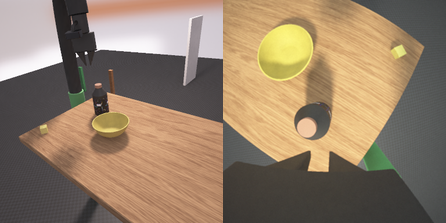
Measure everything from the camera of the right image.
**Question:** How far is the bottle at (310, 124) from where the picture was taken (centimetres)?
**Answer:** I'd estimate 20.5 centimetres.

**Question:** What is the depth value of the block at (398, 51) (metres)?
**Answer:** Roughly 0.296 metres.

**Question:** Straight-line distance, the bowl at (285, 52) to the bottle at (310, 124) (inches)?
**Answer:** About 9.1 inches apart.

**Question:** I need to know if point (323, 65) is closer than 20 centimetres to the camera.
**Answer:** no

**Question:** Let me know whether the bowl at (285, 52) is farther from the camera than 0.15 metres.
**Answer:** yes

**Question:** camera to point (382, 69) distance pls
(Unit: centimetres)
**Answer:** Its depth is about 32.8 centimetres.

